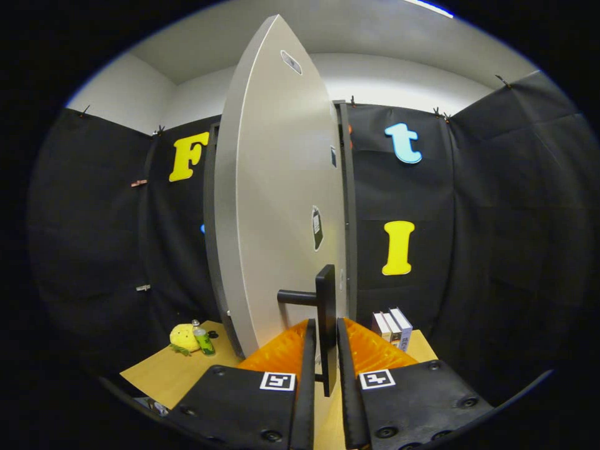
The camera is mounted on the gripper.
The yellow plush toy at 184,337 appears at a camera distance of 59 centimetres.
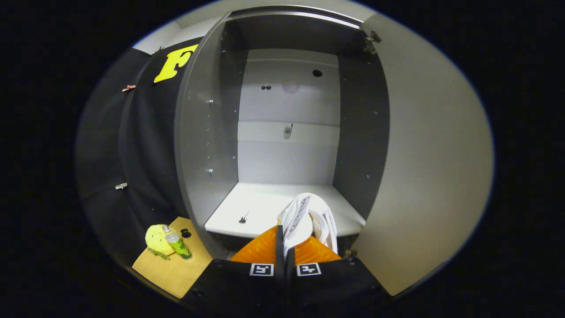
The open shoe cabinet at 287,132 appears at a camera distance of 44 centimetres.
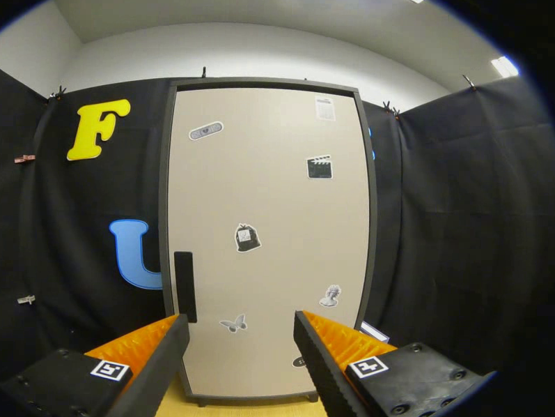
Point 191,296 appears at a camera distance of 32 centimetres.
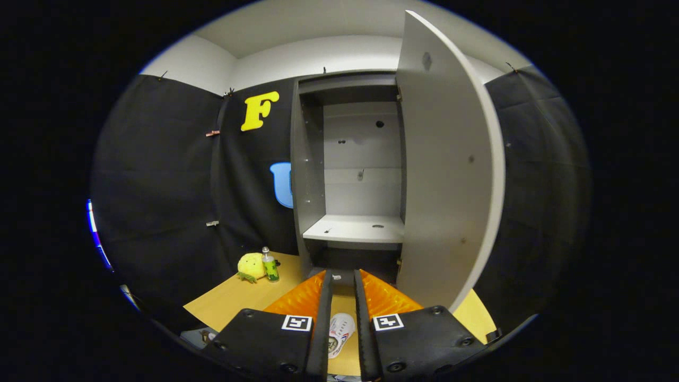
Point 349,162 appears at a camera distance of 72 centimetres.
